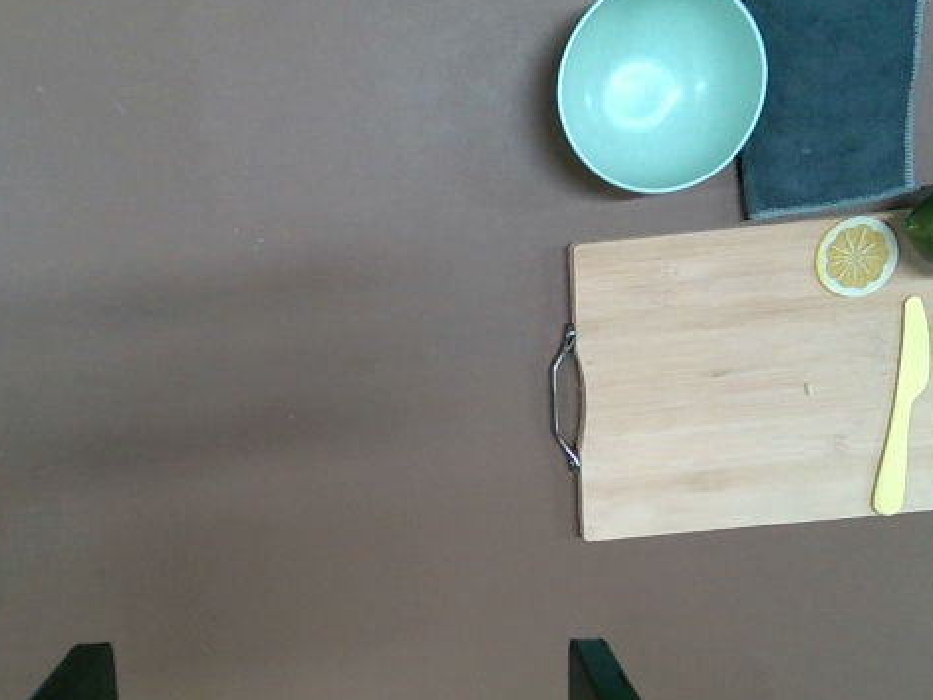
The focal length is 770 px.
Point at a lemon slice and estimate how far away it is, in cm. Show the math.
Position in the image: (856, 256)
Edge pixels: (816, 256), (898, 256)
Size in pixels = 898 - 816 = 82 px
Real size ≈ 5.9 cm
Distance = focal length · real size / size in pixels = 770 · 5.9 / 82 = 55.4 cm
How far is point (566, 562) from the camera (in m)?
0.62
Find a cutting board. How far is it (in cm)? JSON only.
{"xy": [737, 385], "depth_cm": 57.7}
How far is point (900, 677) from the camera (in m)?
0.66
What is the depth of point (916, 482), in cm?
59.9
